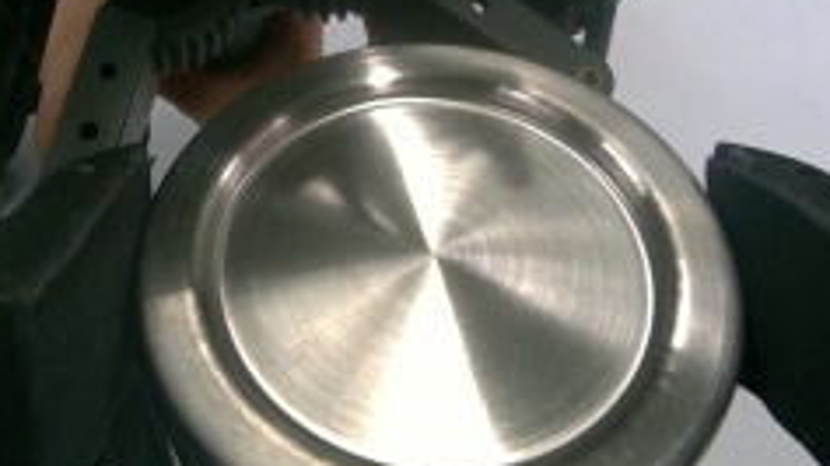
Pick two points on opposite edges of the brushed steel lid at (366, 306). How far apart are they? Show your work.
True size ≈ 6.4 cm
Edges: (141, 306), (737, 306)
Size in the image = 737 - 141 = 596 px
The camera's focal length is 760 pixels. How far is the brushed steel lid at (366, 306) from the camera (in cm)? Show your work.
Distance from the camera = focal length × true size / size in the image = 760 × 6.4 / 596 = 8.2 cm
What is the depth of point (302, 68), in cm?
9.8
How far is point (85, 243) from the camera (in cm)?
7.3
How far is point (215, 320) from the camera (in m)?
0.08
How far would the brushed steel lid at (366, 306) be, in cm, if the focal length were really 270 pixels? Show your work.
Distance from the camera = focal length × true size / size in the image = 270 × 6.4 / 596 = 2.9 cm
